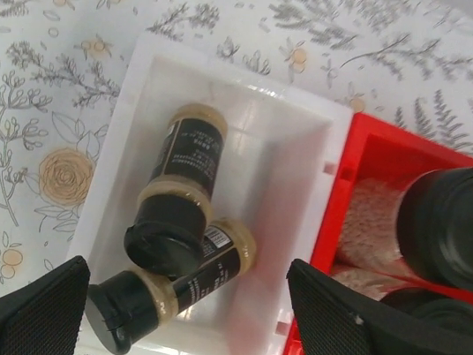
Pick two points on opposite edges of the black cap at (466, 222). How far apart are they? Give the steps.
Actual span: about 5.7 cm
Endpoints: (464, 288), (469, 168)
Apparent span = sqrt((469 - 464)^2 + (288 - 168)^2) = 120 px
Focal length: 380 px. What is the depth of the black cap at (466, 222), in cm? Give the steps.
Depth = focal length * actual span / apparent span = 380 * 5.7 / 120 = 18.1 cm
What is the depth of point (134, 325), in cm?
19.4
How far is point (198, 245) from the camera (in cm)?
18.7
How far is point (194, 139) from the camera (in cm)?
21.9
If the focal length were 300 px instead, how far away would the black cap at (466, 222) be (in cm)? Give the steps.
Depth = focal length * actual span / apparent span = 300 * 5.7 / 120 = 14.2 cm
